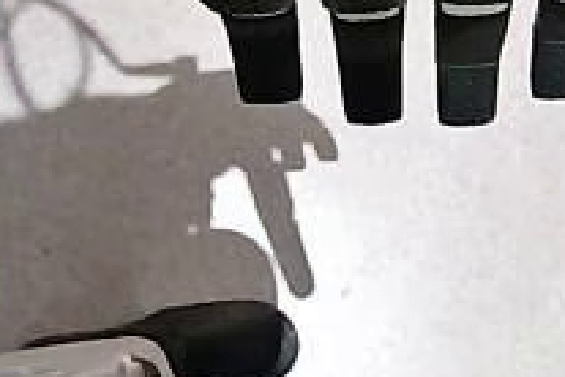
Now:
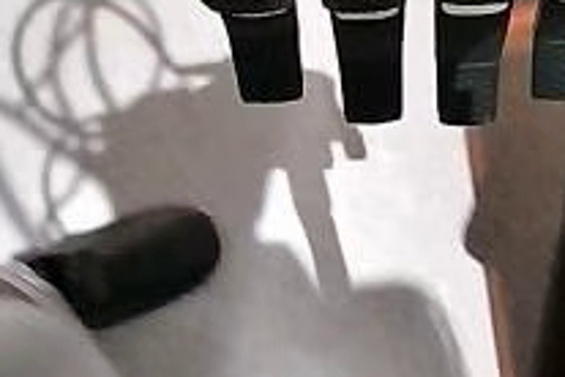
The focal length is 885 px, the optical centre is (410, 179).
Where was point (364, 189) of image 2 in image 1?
[495, 170]
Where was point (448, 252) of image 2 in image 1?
out of view
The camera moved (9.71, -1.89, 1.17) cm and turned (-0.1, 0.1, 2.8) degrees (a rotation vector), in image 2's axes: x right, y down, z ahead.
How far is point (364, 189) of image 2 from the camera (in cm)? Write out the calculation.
Same point in image 1: (495, 170)
Lens distortion: small
With the camera's turn undone = (495, 170) rotated by (0.1, -0.1, -2.8) degrees = (493, 164)
Parallax in x = 493 - 364 = 129 px
Pixels from centre = 493 - 410 = 83 px
Depth = (focal length * move right - pixels from centre * move ahead) / parallax = (885 * 9.71 - 83 * 1.17) / 129 = (8593.35 - 97.11) / 129 = 8496.24 / 129 = 65.9 cm
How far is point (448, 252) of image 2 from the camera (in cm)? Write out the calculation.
Same point in image 1: out of view, so can't triangulate
Estimated depth ≈ 68.3 cm
